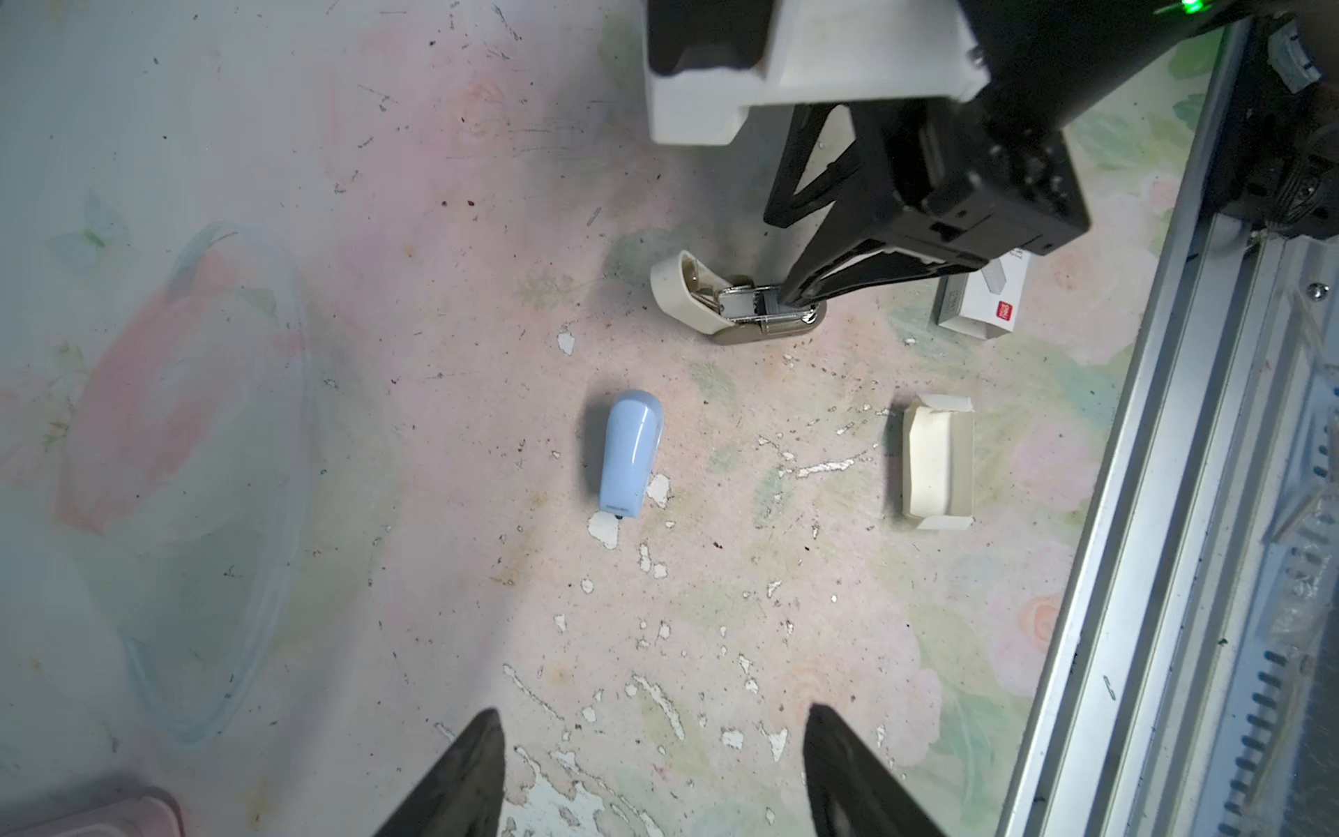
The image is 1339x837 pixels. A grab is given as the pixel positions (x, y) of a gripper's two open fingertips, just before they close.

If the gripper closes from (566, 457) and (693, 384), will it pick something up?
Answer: Yes

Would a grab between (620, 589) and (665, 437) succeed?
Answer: No

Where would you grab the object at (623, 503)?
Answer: [[590, 446], [676, 464]]

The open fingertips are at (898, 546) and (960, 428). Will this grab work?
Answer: No

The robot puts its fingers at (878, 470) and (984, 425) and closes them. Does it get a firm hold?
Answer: Yes

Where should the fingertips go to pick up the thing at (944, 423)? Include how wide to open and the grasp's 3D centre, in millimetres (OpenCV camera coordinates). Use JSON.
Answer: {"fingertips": [[879, 458], [982, 467]], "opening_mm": 57, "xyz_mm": [153, 4, 258]}

